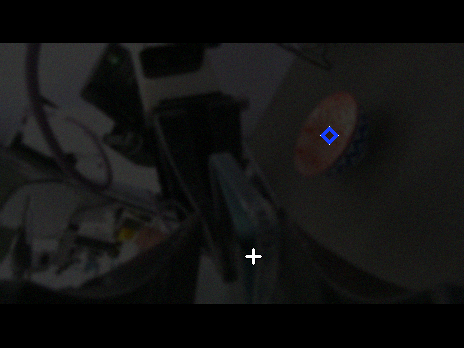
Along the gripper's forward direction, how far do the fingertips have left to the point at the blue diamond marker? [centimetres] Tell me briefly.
26.2 cm more.

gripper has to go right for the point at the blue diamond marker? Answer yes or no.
yes

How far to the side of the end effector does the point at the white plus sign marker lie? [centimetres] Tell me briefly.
Roughly 0.5 cm right for the point at the white plus sign marker.

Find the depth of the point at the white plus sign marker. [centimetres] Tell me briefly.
I'd estimate 13.1 cm.

